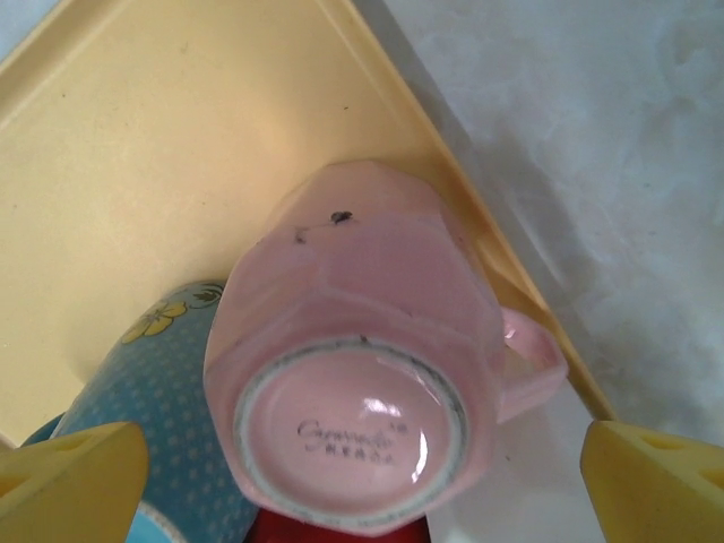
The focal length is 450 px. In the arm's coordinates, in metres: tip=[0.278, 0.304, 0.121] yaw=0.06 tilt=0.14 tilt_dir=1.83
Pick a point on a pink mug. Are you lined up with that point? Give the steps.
Pink mug: pixel (368, 362)
Going straight down, the gripper lands at: (365, 444)
Offset right in the picture ~ 0.000 m
Offset up in the picture ~ 0.021 m
Picture right, in the arm's axes = (cos(yaw), sin(yaw)) = (cos(0.06), sin(0.06)) = (0.998, 0.060)
Picture up, in the arm's axes = (-sin(yaw), cos(yaw)) = (-0.060, 0.998)
Move = offset right * picture right + offset up * picture up = 0.000 * (0.998, 0.060) + 0.021 * (-0.060, 0.998) = (-0.001, 0.021) m
Target = tip + move = (0.278, 0.304) + (-0.001, 0.021) = (0.277, 0.325) m
Length of the move = sqrt((-0.001)**2 + 0.021**2) = 0.021 m
Lined up (within 0.02 m)? 0.021 >= 0.02, so no
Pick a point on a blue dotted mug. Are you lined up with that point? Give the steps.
Blue dotted mug: pixel (147, 384)
Going straight down, the gripper lands at: (365, 444)
Offset right in the picture ~ -0.067 m
Offset up in the picture ~ -0.010 m, after correcting for the viewing angle (in raw pixels, the point is above the landing spot)
Picture right, in the arm's axes = (cos(yaw), sin(yaw)) = (cos(0.06), sin(0.06)) = (0.998, 0.060)
Picture up, in the arm's axes = (-sin(yaw), cos(yaw)) = (-0.060, 0.998)
Move = offset right * picture right + offset up * picture up = -0.067 * (0.998, 0.060) + (-0.010) * (-0.060, 0.998) = (-0.066, -0.014) m
Target = tip + move = (0.278, 0.304) + (-0.066, -0.014) = (0.212, 0.290) m
Length of the move = sqrt((-0.066)**2 + (-0.014)**2) = 0.067 m
Lined up (within 0.02 m)? 0.067 >= 0.02, so no
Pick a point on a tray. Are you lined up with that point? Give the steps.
Tray: pixel (162, 121)
Going straight down, the gripper lands at: (365, 444)
Offset right in the picture ~ -0.081 m
Offset up in the picture ~ 0.066 m
Picture right, in the arm's axes = (cos(yaw), sin(yaw)) = (cos(0.06), sin(0.06)) = (0.998, 0.060)
Picture up, in the arm's axes = (-sin(yaw), cos(yaw)) = (-0.060, 0.998)
Move = offset right * picture right + offset up * picture up = -0.081 * (0.998, 0.060) + 0.066 * (-0.060, 0.998) = (-0.085, 0.061) m
Target = tip + move = (0.278, 0.304) + (-0.085, 0.061) = (0.193, 0.365) m
Length of the move = sqrt((-0.085)**2 + 0.061**2) = 0.105 m
Lined up (within 0.02 m)? 0.105 >= 0.02, so no
